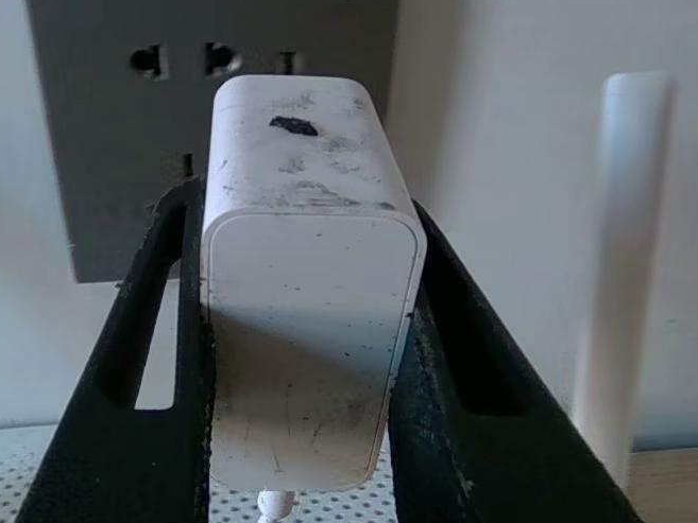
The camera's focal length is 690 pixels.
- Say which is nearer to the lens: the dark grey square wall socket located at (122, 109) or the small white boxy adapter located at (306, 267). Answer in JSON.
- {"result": "small white boxy adapter"}
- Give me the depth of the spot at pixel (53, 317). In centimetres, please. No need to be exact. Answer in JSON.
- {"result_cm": 22}
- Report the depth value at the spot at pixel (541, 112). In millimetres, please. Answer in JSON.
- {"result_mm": 219}
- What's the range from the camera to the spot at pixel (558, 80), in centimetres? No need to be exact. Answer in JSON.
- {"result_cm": 22}
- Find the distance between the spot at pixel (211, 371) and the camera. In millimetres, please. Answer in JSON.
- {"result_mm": 100}
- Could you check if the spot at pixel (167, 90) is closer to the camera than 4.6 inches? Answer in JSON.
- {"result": false}
